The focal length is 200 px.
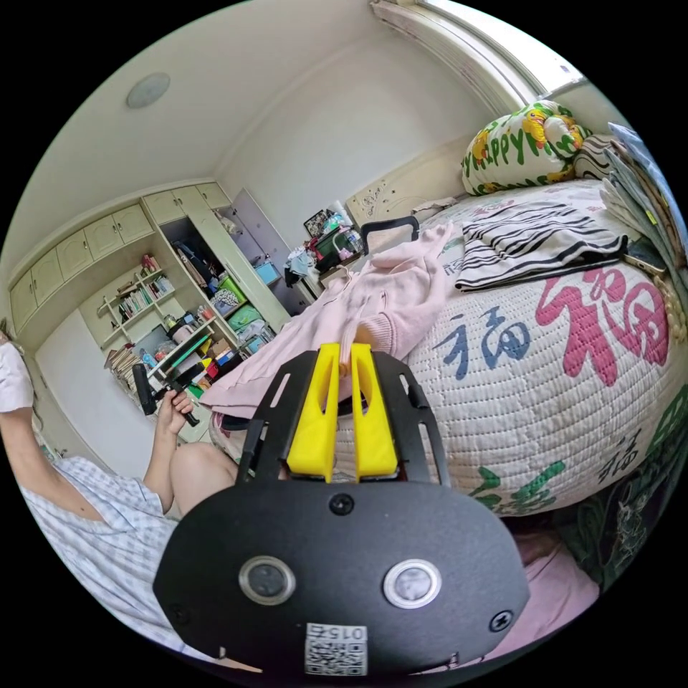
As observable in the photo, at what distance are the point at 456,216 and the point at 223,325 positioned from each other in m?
2.60

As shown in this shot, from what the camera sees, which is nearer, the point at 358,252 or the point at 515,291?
the point at 515,291

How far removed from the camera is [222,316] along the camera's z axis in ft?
7.52

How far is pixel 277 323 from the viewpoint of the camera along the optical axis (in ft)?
9.41

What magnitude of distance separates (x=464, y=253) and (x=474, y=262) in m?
0.12

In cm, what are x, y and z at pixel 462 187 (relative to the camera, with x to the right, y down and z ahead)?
(127.8, -172.0, 154.3)

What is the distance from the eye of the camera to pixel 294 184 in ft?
7.39

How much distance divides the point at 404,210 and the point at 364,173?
0.72 metres

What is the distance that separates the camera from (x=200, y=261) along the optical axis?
2160 mm

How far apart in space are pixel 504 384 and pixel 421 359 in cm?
10.4

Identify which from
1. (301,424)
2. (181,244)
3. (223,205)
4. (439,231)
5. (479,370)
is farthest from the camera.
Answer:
(223,205)

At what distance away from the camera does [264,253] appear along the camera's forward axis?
3025 mm

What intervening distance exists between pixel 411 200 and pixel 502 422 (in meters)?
2.51

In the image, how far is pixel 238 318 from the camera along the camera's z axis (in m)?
2.50

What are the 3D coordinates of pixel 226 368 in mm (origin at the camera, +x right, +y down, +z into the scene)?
(-1467, 266, 2255)

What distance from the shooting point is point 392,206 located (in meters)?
1.99

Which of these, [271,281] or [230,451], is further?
[271,281]

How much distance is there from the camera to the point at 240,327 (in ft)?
8.22

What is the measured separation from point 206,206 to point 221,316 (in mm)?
1866

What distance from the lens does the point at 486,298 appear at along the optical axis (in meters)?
0.25

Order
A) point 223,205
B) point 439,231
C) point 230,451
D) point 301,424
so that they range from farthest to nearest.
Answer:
point 223,205, point 439,231, point 230,451, point 301,424

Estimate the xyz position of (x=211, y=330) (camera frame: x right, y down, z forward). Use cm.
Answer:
(-169.7, -20.1, 223.1)

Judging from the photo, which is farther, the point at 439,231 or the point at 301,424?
the point at 439,231
